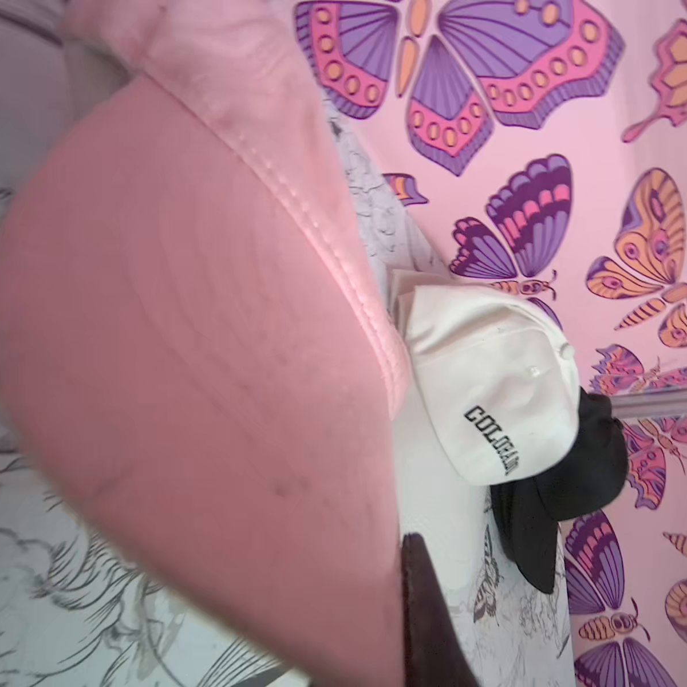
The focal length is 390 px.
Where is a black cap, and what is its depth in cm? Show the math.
Position in the image: (579, 485)
Opposite edges: (508, 557), (611, 407)
Size in the image = sqrt((611 - 508)^2 + (557 - 407)^2) = 182 px
True size ≈ 19.4 cm
Distance from the camera = focal length * true size / size in the image = 390 * 19.4 / 182 = 41.6 cm
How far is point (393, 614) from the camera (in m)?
0.067
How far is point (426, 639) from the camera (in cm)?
6.2
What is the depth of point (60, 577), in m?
0.127
